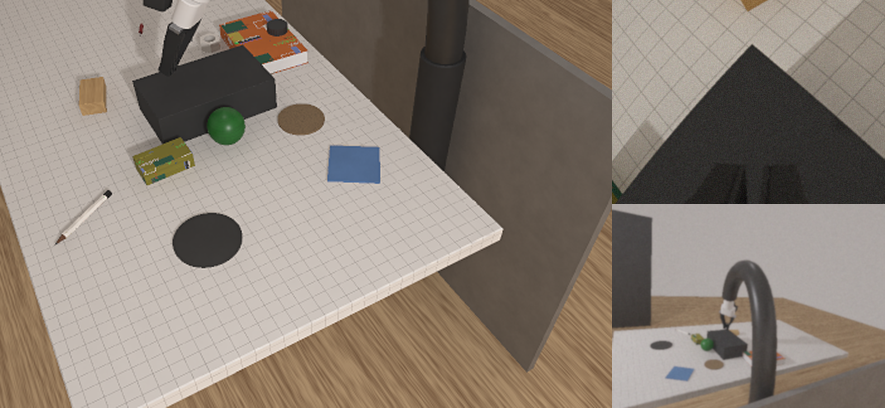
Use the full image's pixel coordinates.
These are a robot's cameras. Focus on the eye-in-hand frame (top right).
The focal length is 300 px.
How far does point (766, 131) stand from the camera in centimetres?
13.3

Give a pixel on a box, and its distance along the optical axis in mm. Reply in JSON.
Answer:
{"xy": [843, 193], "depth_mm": 118}

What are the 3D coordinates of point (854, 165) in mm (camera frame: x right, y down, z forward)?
(45, 27, 119)

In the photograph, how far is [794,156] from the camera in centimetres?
12.7

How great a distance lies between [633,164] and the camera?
0.225 m

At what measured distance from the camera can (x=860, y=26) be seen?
0.644ft

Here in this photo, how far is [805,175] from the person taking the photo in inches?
4.88

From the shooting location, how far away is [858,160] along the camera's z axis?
0.389 ft

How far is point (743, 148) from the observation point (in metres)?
0.134

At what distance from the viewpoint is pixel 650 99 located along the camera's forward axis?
0.762ft
